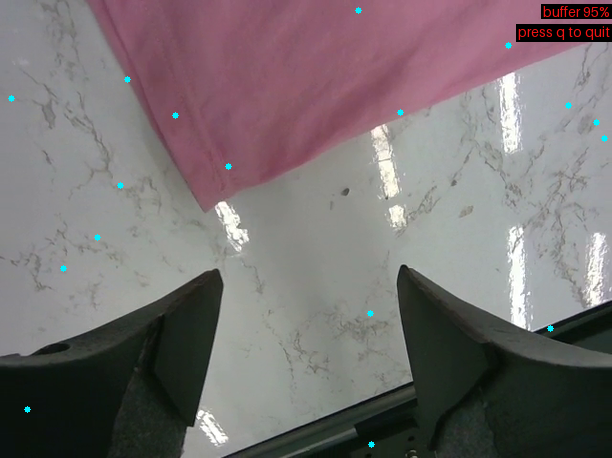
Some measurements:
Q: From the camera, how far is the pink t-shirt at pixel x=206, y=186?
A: About 20.4 cm
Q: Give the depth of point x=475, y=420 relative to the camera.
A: About 7.8 cm
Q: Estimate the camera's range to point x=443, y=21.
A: About 19.4 cm
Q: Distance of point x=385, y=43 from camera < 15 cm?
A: No
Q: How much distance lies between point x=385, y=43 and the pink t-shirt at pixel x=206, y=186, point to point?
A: About 12.1 cm
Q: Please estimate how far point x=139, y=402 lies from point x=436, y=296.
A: About 8.2 cm
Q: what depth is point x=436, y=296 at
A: About 11.1 cm
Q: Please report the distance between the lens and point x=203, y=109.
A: About 18.9 cm
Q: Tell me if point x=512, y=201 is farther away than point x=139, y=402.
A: Yes
